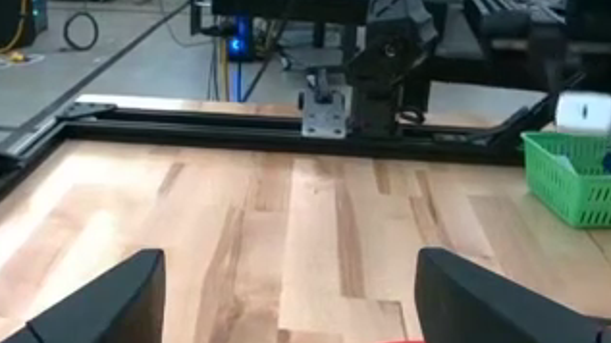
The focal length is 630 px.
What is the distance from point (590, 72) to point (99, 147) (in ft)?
1.62

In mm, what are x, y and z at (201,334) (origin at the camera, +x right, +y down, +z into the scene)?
(-70, 107, 409)

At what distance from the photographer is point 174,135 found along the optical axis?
709 millimetres

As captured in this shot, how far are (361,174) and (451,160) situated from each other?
111 millimetres

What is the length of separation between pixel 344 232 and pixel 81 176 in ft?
0.89

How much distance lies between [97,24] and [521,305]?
196.21 inches

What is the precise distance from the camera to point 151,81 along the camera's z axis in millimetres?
3520

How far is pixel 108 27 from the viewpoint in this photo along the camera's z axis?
4630 millimetres

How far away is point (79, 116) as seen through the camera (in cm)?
73.0

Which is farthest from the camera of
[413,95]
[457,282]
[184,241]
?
[413,95]

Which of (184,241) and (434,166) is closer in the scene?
(184,241)

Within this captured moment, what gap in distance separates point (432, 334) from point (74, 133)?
0.67 m

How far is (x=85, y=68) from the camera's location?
381.2 cm

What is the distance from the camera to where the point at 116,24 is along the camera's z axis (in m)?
4.76

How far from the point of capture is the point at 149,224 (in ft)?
1.76

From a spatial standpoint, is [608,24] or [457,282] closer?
[457,282]

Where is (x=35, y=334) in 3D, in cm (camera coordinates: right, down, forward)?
(-3.1, 1.9, 6.9)

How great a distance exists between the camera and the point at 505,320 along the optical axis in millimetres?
81

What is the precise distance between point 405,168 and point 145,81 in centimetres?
305.3

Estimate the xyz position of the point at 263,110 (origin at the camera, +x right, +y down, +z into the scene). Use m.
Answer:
(-0.058, -0.079, 0.807)

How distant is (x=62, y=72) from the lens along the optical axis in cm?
373.4

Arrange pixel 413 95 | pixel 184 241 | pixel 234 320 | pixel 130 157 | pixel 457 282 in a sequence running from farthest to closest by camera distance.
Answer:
pixel 413 95
pixel 130 157
pixel 184 241
pixel 234 320
pixel 457 282

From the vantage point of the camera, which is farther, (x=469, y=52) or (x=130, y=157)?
(x=469, y=52)
